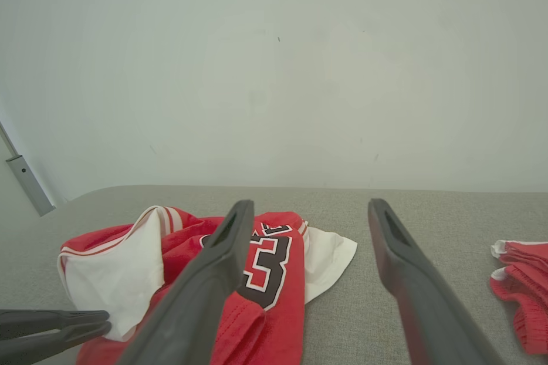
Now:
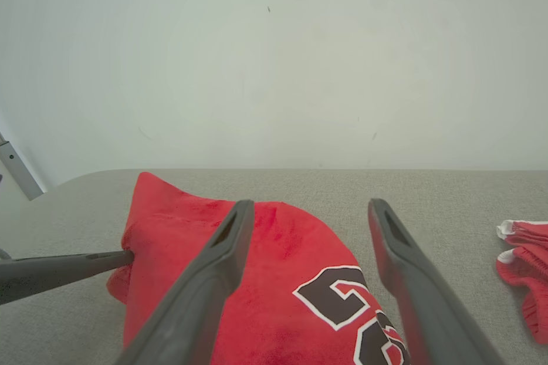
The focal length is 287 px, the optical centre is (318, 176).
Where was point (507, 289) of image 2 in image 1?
[500, 304]
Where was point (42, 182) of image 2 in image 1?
[51, 196]
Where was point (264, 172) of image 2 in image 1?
[272, 191]
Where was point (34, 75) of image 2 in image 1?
[51, 94]
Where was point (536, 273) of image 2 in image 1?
[525, 289]
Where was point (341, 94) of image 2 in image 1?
[345, 117]
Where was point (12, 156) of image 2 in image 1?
[24, 170]
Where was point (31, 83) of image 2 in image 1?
[48, 100]
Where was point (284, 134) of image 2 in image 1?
[290, 154]
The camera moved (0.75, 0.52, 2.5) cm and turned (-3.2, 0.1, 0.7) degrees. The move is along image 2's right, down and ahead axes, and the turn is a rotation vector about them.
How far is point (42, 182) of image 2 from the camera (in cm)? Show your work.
In image 1: (51, 196)
Lens distortion: too large to triangulate
Depth ≈ 89.6 cm
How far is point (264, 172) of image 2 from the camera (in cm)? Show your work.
In image 1: (272, 191)
Lens distortion: small
Corrected for the turn = (272, 191) rotated by (3.2, -0.1, -0.7) degrees = (272, 176)
Parallax in x = 272 - 264 = 8 px, too small to triangulate
Depth ≈ 45.9 cm
